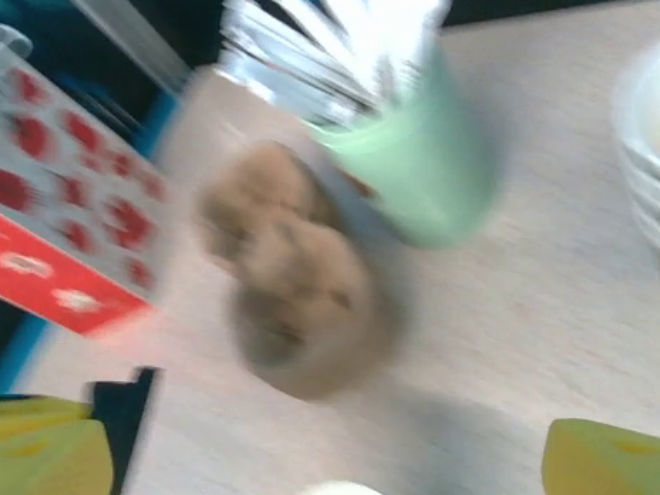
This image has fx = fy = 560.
Query: depth of point (434, 135)
(Unit: centimetres) Reply in plain English.
Result: Point (434, 135) has a depth from the camera of 38.6 cm.
Query: what depth is point (113, 10) at
(Unit: centimetres) Reply in plain English.
Result: The camera sees point (113, 10) at a depth of 78.8 cm.
Query: depth of point (192, 232)
(Unit: centimetres) Reply in plain English.
Result: Seen from the camera, point (192, 232) lies at a depth of 65.6 cm.
Query: How far off is point (583, 117) from whoever took this picture? (Unit: centimetres) Reply in plain English.
Result: The camera is separated from point (583, 117) by 46.6 cm.
Query: Find the depth of point (218, 151). (Unit: centimetres) Reply in plain English.
Result: The estimated depth of point (218, 151) from the camera is 71.9 cm.
Query: Less than 99 cm between the lens and point (470, 43)? Yes or no?
Result: yes
